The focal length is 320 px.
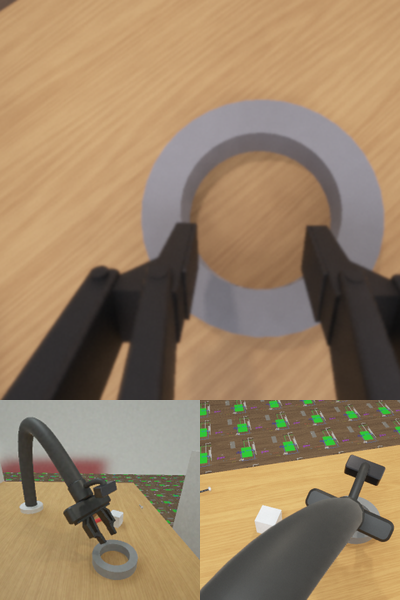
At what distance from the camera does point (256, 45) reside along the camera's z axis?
20.0 cm

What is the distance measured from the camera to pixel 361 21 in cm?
19.2

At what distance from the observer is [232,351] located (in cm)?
15.9

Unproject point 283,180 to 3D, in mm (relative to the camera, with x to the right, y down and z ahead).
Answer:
(47, -11, 176)

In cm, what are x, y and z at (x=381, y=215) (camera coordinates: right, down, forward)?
(8.3, 0.7, 13.9)

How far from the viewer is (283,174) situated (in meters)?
0.176

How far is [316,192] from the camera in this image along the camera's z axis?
0.171 m

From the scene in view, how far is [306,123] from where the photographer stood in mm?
156

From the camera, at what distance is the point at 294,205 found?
171 mm

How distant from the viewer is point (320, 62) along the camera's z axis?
19.0 cm

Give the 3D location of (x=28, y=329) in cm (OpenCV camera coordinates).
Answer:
(-8.6, 6.6, 17.9)

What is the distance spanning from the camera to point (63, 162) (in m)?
0.200
